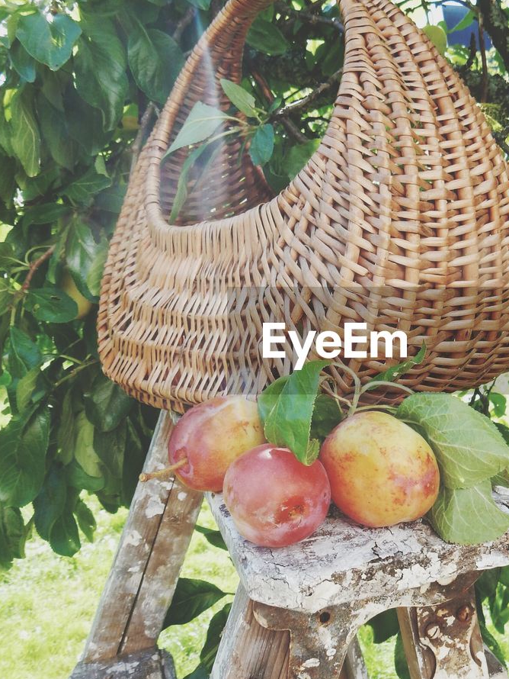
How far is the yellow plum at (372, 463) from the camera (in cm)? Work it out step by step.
Endpoints: (322, 464), (437, 464)
Physical size ≈ 7.1 cm
Apparent size = 437 - 322 = 115 px
Focal length ≈ 740 px
Distance from the camera = focal length × physical size / apparent size = 740 × 7.1 / 115 = 45.7 cm
